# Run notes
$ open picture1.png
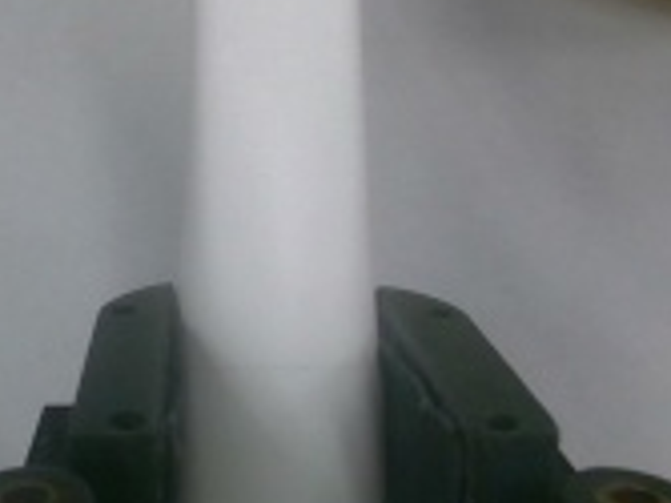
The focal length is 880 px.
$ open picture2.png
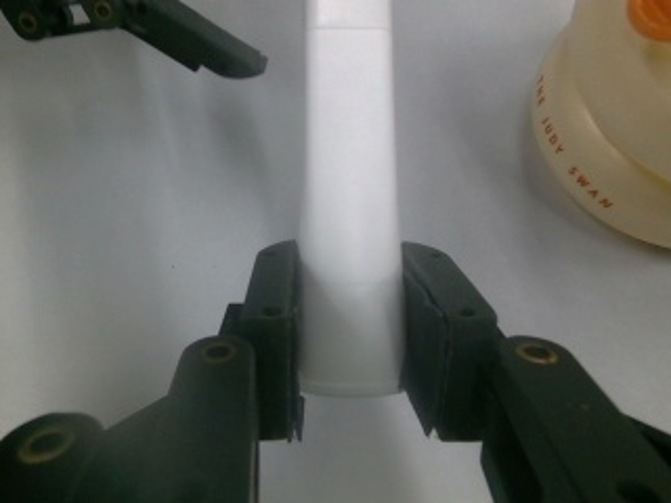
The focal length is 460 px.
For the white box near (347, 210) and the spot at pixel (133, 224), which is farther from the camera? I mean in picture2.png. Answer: The spot at pixel (133, 224)
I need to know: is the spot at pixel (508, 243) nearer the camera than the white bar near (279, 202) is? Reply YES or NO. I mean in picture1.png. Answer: NO
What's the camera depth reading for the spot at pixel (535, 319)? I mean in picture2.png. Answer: 16.1 cm
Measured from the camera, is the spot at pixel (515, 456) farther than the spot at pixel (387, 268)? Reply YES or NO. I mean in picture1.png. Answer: NO
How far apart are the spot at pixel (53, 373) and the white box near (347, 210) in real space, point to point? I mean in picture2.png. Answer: 14.3 cm
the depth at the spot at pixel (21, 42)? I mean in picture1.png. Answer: 17.4 cm
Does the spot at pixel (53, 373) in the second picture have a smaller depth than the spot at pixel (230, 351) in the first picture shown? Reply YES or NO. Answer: NO
